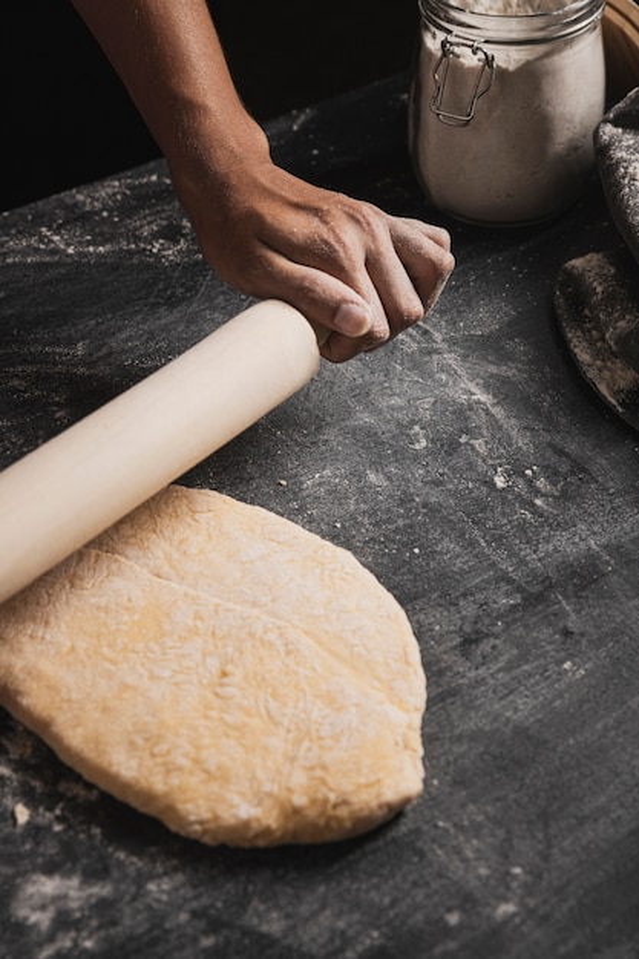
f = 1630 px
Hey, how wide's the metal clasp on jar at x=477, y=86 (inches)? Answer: 1.3 in.
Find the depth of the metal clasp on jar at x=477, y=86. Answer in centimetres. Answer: 86.0 cm.
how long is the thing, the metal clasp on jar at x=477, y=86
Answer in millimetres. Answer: 46 mm.
